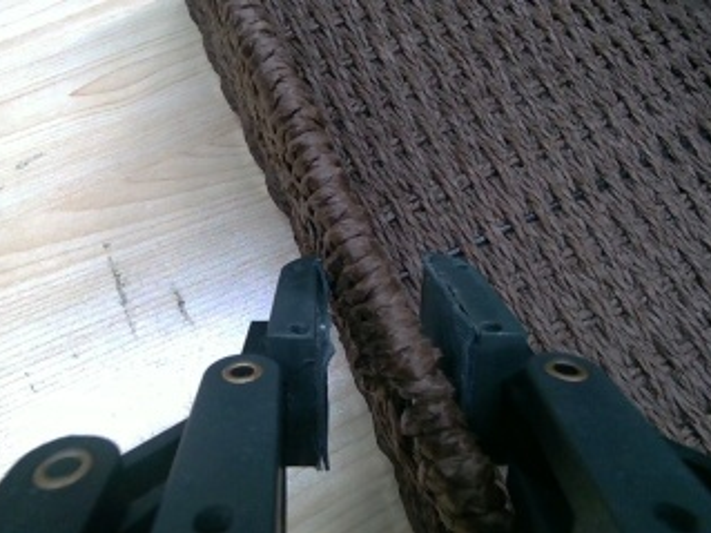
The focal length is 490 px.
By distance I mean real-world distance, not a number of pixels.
[request] Say how far the spot at column 560, row 146 is from the spot at column 500, row 159. Roughly is fine.
[reply] About 1 inch
[request] How far from the camera would you say the spot at column 560, row 146 is? Roughly is fine.
[reply] About 8 inches
[request] Depth reading at the spot at column 529, row 291? Roughly is fine.
[reply] About 7 inches
[request] Tell me how far into the scene the spot at column 449, row 110 sits, measured from the camera. Roughly is fine.
[reply] About 8 inches
[request] Let me know the depth of the spot at column 150, row 248. Roughly is fine.
[reply] About 8 inches
[request] For this image, determine the depth of the spot at column 609, row 52. Roughly is fine.
[reply] About 9 inches
[request] Could you estimate how far the spot at column 609, row 217 is from the camera? Roughly is fine.
[reply] About 8 inches
[request] the depth at the spot at column 500, row 159? Roughly is fine.
[reply] About 8 inches
